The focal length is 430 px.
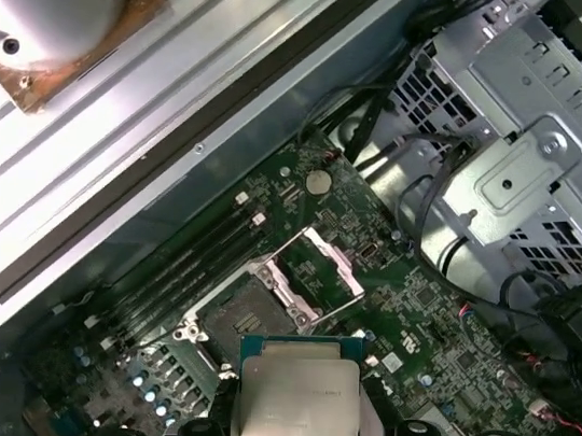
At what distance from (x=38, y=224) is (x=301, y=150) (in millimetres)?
232

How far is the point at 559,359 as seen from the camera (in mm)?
324

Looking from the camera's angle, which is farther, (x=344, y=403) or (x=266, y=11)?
(x=266, y=11)

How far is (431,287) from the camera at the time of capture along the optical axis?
1.113 ft

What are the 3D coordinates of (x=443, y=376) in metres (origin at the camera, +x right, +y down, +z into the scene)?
(0.119, 0.124, 0.334)

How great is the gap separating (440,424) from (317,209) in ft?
0.624

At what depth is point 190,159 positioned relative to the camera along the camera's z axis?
19.0 centimetres

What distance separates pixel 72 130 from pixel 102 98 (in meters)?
0.038

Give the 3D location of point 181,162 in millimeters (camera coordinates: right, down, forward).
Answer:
(-49, -25, 189)

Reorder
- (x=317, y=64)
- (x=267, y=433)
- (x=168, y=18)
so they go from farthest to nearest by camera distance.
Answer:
(x=168, y=18)
(x=317, y=64)
(x=267, y=433)

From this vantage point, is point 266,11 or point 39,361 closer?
point 39,361

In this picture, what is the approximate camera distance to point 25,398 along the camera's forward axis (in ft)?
0.987

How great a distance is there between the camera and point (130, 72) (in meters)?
0.366

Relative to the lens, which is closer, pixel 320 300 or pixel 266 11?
pixel 320 300

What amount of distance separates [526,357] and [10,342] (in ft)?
1.211

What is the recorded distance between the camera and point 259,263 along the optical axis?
13.11 inches

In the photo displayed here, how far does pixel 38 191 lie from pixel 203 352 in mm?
198

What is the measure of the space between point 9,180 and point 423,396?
386 millimetres

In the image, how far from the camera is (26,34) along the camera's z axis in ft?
1.049

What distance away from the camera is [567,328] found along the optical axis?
0.268m

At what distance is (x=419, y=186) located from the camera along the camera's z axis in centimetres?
35.8

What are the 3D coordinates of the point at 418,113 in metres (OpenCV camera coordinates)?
(0.099, -0.081, 0.335)

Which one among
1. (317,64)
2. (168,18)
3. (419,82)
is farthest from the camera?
(168,18)
